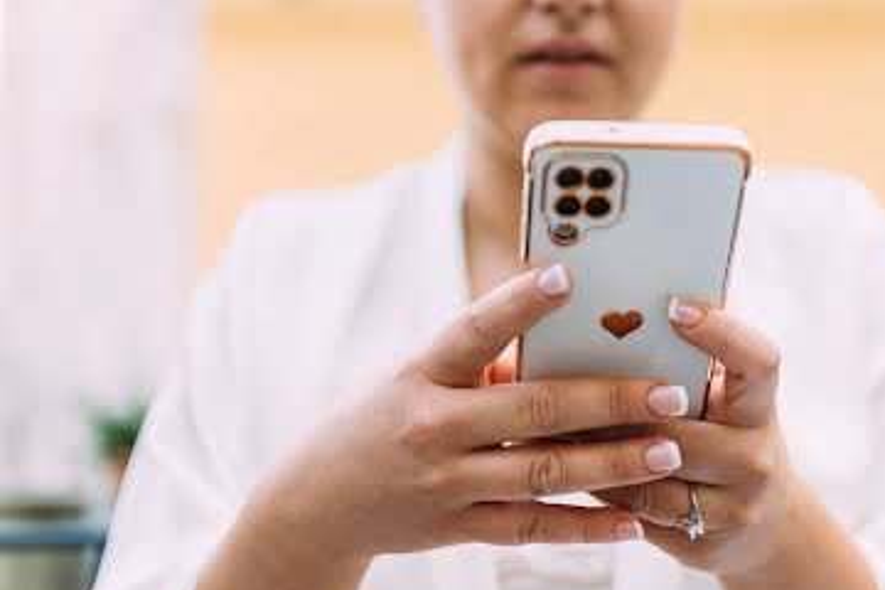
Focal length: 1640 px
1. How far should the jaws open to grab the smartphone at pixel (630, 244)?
Approx. 0.075 m.
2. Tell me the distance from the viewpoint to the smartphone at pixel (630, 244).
Approx. 0.591 m.
